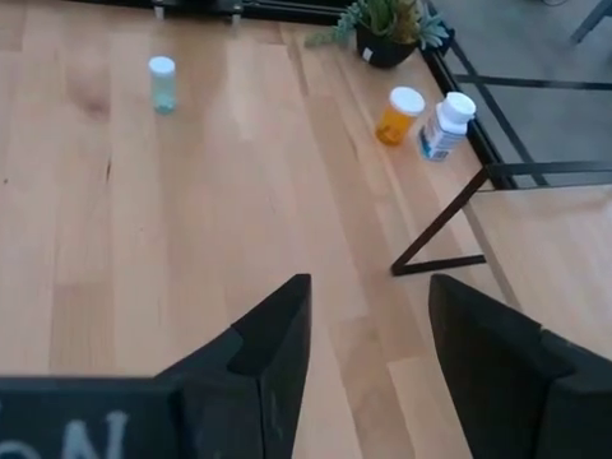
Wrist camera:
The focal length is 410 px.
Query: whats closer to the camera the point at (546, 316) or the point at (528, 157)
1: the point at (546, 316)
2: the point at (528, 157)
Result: 1
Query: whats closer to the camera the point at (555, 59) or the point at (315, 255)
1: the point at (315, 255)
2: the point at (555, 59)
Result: 1
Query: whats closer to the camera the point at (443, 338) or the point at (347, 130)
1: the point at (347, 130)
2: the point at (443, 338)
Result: 2
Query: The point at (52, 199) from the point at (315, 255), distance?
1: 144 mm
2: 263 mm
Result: 2
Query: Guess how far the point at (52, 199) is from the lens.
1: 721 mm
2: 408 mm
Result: 2
